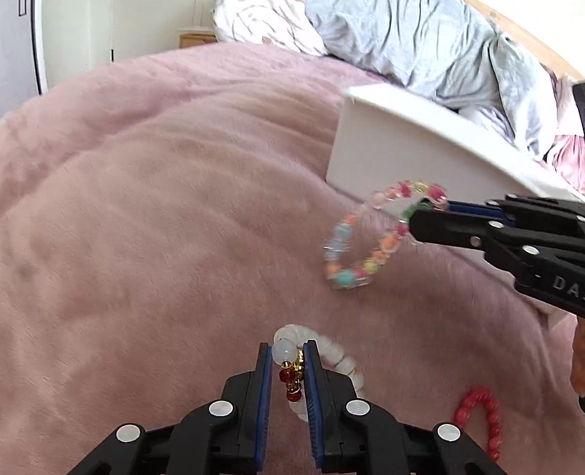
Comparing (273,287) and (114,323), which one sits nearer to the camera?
(114,323)

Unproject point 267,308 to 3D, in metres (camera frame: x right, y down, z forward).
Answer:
(-0.014, 0.041, 0.168)

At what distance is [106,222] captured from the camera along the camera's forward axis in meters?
0.18

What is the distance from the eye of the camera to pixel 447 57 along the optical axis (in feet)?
2.25

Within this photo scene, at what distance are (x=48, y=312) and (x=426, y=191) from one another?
0.23 m

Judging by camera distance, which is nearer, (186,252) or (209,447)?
(209,447)

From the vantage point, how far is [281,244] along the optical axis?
0.20 m

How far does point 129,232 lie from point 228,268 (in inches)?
2.86

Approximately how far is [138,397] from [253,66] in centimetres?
57.8

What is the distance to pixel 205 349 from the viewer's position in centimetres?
14.0

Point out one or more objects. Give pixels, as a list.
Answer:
- colourful bracelet [352,263]
- white bead bracelet [340,358]
- red bead bracelet [490,406]
- pillow [401,25]

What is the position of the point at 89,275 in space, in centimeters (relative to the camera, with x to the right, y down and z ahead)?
(-12.1, 1.9, 14.7)

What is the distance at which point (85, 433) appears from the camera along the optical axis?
0.295ft

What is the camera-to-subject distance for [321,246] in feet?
0.70

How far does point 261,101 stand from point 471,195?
302mm

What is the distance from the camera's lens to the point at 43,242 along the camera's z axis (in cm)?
15.1

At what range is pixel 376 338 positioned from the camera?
17.4 centimetres

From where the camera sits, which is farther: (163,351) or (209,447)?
(163,351)
